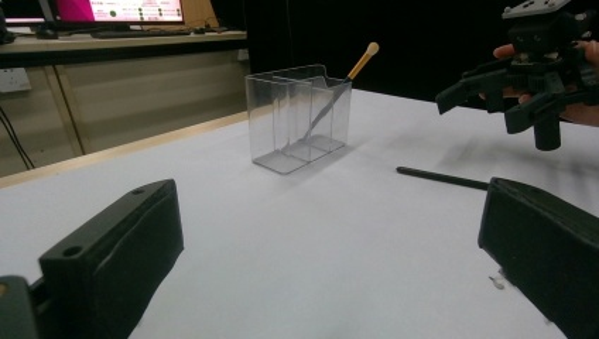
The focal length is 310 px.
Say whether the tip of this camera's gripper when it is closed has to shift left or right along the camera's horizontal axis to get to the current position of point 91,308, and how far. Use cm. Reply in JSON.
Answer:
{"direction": "left", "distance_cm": 4.7}

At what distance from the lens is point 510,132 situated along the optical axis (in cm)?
26.9

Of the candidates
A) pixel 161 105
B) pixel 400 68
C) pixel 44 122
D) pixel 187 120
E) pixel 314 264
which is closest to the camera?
pixel 314 264

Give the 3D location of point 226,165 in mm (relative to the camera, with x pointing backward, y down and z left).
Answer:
(-363, -5, 86)

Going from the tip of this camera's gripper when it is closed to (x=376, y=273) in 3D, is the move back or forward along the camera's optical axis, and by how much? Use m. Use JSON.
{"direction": "forward", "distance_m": 0.098}

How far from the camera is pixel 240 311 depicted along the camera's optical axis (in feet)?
0.602

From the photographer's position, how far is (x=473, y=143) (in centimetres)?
42.4

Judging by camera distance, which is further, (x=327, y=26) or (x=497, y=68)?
(x=327, y=26)

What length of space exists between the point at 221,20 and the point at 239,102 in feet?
2.409

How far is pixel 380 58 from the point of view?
1.106 metres

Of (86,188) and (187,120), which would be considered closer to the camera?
(86,188)

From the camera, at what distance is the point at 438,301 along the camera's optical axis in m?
0.191

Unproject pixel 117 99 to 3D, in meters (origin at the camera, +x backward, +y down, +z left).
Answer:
(-1.381, -0.319, 0.825)

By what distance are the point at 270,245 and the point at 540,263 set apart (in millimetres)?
189

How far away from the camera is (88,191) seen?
308 mm

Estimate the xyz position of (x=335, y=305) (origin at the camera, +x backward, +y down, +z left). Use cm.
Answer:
(-18.8, 8.4, -2.2)

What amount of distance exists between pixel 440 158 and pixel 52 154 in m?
1.458

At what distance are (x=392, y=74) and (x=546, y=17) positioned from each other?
32.14 inches

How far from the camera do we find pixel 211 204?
0.290 meters

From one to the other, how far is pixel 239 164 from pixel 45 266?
315 millimetres

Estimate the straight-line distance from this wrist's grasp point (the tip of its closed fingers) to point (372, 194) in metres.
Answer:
0.204

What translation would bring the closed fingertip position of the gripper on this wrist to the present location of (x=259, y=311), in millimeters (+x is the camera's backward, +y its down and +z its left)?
(-70, 78, 34)

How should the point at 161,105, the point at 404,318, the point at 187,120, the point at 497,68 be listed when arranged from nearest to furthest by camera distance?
the point at 404,318 → the point at 497,68 → the point at 161,105 → the point at 187,120

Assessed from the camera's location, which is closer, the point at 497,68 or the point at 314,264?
the point at 314,264

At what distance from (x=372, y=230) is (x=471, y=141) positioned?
10.62 inches

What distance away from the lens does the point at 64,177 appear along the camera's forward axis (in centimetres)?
33.5

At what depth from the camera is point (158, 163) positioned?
36.9 centimetres
